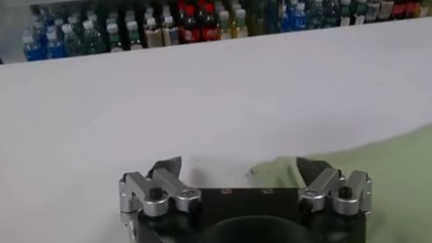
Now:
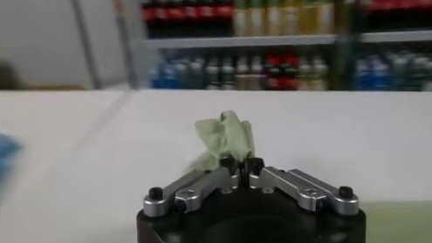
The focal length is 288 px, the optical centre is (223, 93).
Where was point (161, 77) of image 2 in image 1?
[40, 45]
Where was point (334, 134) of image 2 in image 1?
[329, 95]
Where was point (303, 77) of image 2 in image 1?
[225, 25]
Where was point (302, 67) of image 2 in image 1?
[220, 14]
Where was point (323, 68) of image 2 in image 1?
[243, 12]
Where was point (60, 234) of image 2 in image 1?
out of view
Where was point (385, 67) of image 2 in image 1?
[304, 6]
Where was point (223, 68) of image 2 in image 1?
[127, 24]
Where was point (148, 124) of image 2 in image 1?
[12, 135]
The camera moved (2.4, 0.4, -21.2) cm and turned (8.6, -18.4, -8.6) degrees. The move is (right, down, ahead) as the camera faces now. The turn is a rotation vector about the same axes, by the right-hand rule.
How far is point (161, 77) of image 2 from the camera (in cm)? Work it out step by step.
Same point in image 1: (40, 45)
Lens distortion: small
Without the rotation = (40, 45) rotated by (-8.6, 18.4, 8.6) degrees = (157, 76)
Shift in x = 157 - 161 = -4 px, too small to triangulate
Depth by eye ≈ 141.8 cm
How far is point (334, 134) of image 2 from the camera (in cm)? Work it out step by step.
Same point in image 1: (329, 95)
Lens distortion: small
Without the rotation = (329, 95) rotated by (-8.6, 18.4, 8.6) degrees = (451, 171)
Shift in x = 451 - 334 = 117 px
Pixels from centre = 451 - 223 = 228 px
Depth = (focal length * move right - pixels from centre * move ahead) / shift = (288 * 2.4 - 228 * (-21.2)) / 117 = (691.2 - (-4833.6)) / 117 = 5524.8 / 117 = 47.2 cm
